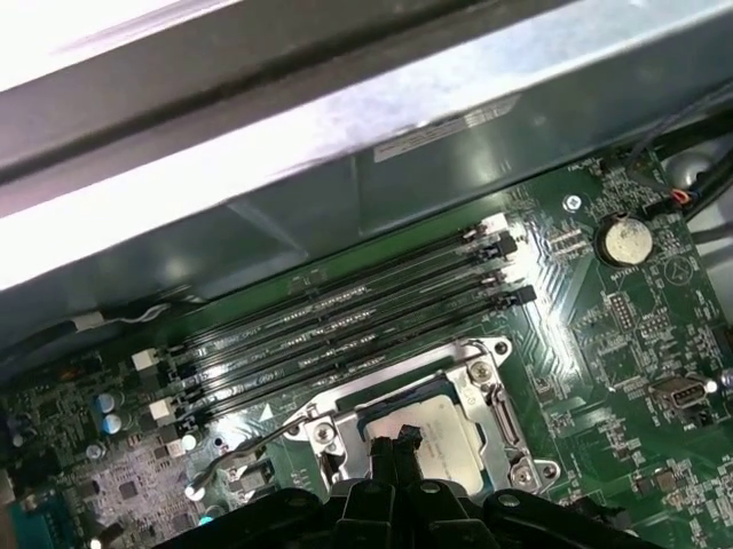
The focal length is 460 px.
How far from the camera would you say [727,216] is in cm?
21.5

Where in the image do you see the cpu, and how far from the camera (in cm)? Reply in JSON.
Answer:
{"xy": [452, 435], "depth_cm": 18.6}

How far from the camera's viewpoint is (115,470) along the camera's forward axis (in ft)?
0.64

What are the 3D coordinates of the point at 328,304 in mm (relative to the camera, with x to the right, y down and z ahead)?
(-16, 10, 195)

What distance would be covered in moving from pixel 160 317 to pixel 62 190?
16.3 centimetres

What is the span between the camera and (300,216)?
0.12 meters

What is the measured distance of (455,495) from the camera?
0.355 ft

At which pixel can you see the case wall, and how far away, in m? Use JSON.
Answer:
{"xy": [288, 150], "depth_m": 0.046}

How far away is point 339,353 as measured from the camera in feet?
0.64

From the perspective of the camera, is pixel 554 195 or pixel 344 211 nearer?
pixel 344 211

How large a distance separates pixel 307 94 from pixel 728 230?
0.804 ft

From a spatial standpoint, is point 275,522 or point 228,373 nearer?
point 275,522

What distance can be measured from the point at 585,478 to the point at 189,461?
170mm

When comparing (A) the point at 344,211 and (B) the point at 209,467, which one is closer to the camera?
(A) the point at 344,211

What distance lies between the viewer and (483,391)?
190mm

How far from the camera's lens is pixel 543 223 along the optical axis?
19.8cm

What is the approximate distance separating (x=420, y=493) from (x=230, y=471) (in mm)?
112

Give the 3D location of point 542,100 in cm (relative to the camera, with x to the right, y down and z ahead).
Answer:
(3.8, -3.9, 9.6)

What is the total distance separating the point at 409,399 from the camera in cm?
18.9
